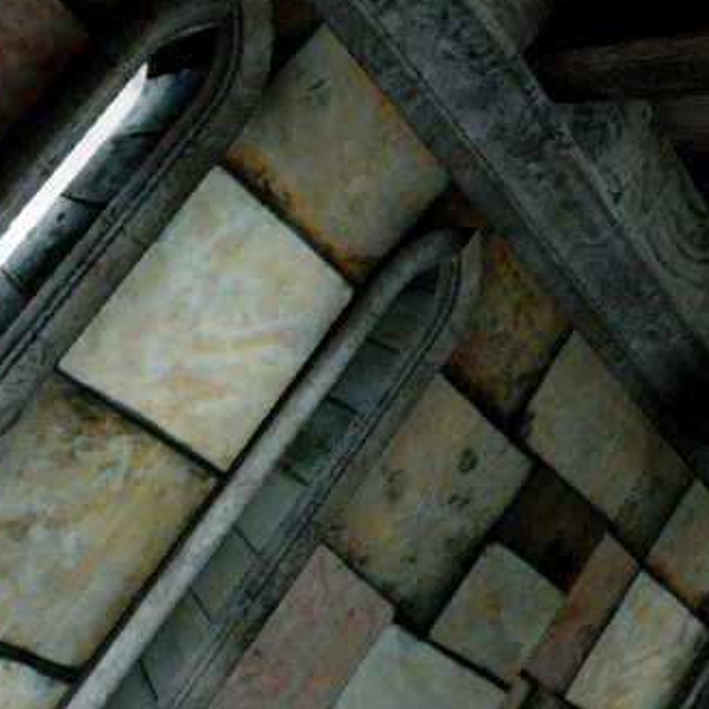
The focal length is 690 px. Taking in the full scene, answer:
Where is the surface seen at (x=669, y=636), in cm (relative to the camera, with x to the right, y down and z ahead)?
(138, 124, 341)

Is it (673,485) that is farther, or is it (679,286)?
(673,485)

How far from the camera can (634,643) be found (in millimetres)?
3260

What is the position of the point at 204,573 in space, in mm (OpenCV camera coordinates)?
(-466, 657, 2124)

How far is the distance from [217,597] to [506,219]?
4.72ft

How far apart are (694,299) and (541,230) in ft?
2.28

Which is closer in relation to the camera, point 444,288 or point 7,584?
point 7,584

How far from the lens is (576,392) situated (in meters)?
2.63

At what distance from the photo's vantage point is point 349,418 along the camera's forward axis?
6.91 ft

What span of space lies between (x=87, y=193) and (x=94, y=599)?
3.45 ft

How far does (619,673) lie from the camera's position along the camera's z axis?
3.25m

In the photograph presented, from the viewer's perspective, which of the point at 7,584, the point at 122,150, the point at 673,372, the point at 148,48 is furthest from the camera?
the point at 673,372

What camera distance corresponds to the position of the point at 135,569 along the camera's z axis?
1806 mm

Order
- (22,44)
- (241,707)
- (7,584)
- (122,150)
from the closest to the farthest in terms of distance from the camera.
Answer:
(22,44)
(7,584)
(122,150)
(241,707)

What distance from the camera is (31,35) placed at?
1.34 m

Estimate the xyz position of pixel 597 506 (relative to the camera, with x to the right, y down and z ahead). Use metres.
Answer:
(0.92, 0.57, 2.87)

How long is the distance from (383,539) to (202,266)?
1.09 m

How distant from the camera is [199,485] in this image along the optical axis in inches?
72.8

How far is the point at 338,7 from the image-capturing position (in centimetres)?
171

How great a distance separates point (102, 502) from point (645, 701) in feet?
9.29

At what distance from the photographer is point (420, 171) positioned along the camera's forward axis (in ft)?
6.54

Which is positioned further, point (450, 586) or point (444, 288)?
point (450, 586)

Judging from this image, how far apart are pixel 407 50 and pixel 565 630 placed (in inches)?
90.6
